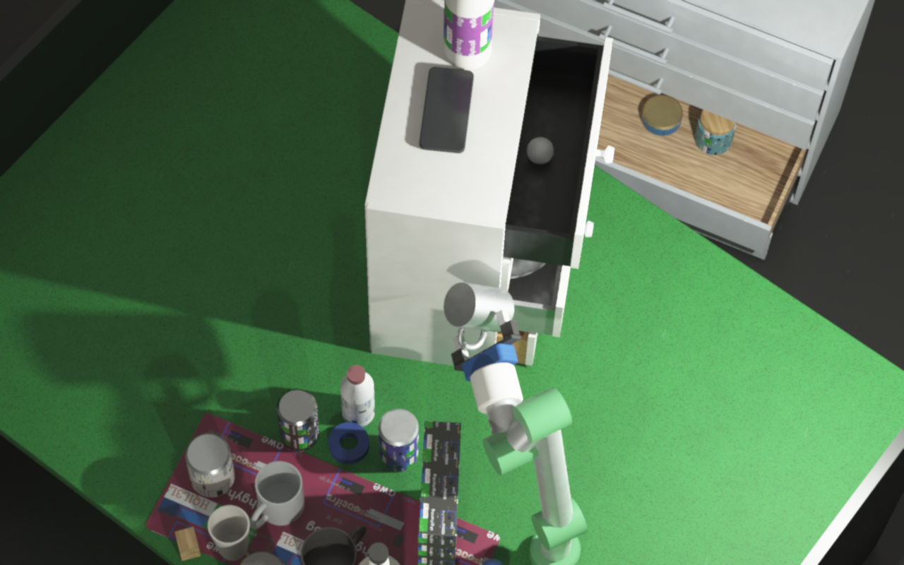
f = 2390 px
### In this picture, how far from the camera is the box at (439,493) (m)? Round it. Reply in plain English.
3.7 m.

### what is distance of the mug at (332,546) to the camera
Give it in m. Round it. Reply in plain English.
Looks like 4.0 m.

### In three-dimensional space, how far apart are the can at (298,420) and the mug at (332,546) (m)? Round it. Reply in plain English.
It's about 0.2 m.

### What's the distance from my viewpoint to the surface at (539,87) (m)? Round it. Reply in plain English.
Maybe 3.9 m.

### I'm trying to tell which is farther from the camera, the surface at (366,159) or the phone at (446,110). Reply in plain English.
Farther: the surface at (366,159)

### Give me the range from the camera to the can at (298,420). Give it in m. Round it. Reply in plain English.
Somewhere near 3.9 m.

### I wonder if the surface at (859,439) is further away from the camera than the surface at (161,561). Reply YES or NO.
NO

### camera to the surface at (843,347) distance pls
Give it in m. Round it. Reply in plain English.
Its depth is about 4.1 m.

